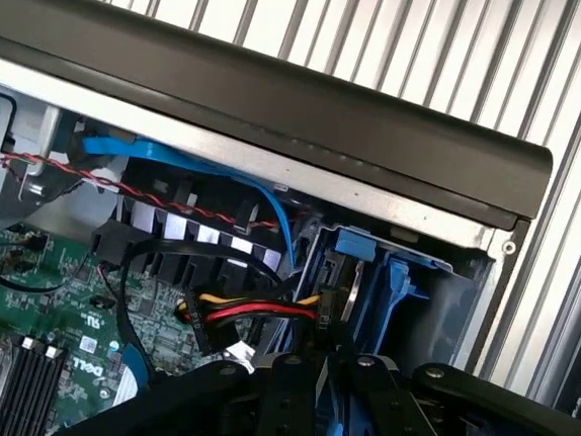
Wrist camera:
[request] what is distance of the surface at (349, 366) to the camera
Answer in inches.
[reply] 4.3 inches, roughly.
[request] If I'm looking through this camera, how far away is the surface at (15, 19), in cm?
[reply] That's 16.4 centimetres.
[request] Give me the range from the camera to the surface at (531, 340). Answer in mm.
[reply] Roughly 322 millimetres.
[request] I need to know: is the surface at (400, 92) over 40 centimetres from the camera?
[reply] No.
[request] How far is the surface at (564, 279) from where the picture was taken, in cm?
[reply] Maybe 32.0 centimetres.
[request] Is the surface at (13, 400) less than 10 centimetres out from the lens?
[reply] No.
